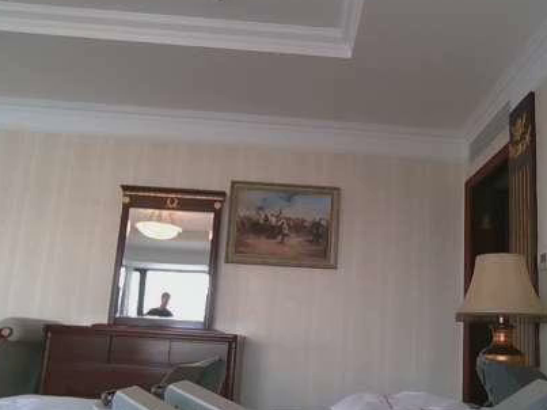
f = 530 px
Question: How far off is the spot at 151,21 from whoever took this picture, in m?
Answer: 3.1 metres

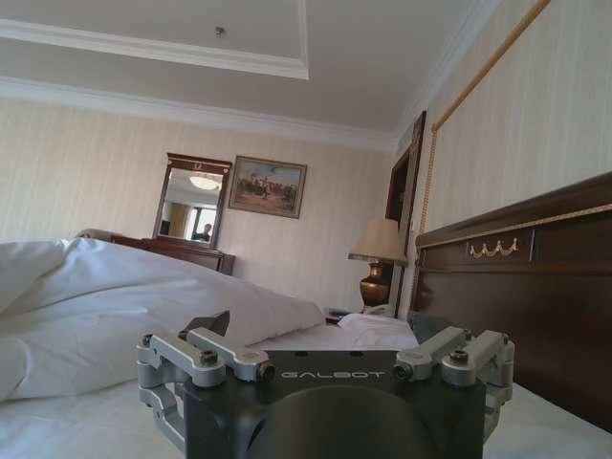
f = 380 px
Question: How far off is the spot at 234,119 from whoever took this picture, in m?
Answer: 4.2 metres

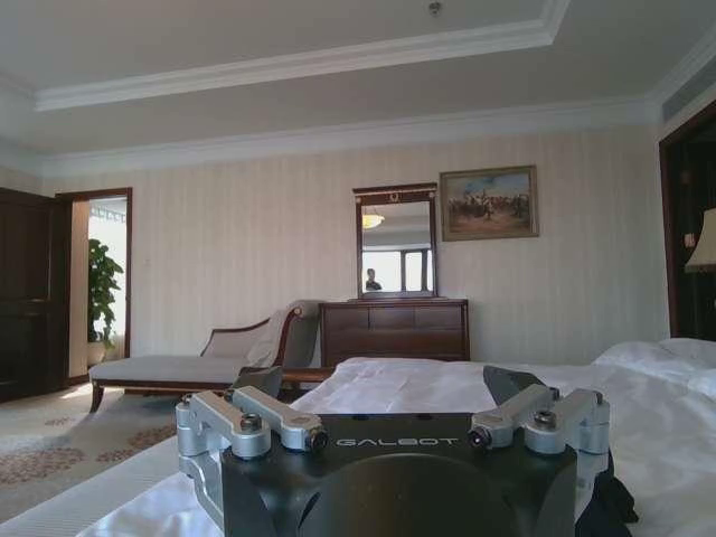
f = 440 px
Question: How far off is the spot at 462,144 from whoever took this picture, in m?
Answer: 3.8 metres

